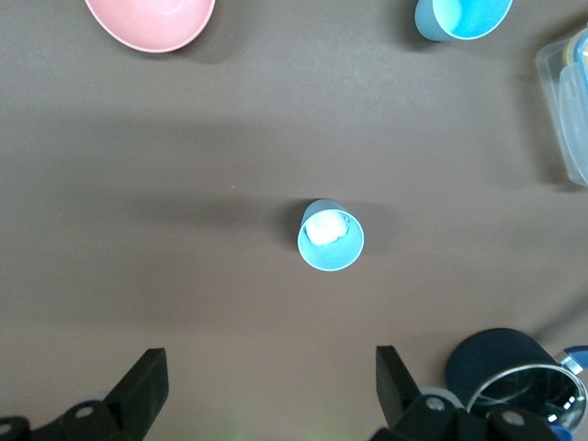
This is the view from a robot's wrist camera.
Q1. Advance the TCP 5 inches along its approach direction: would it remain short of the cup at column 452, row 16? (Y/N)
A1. Y.

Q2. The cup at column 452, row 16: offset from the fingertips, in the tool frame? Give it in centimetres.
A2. 19 to the right, 27 up, 27 forward

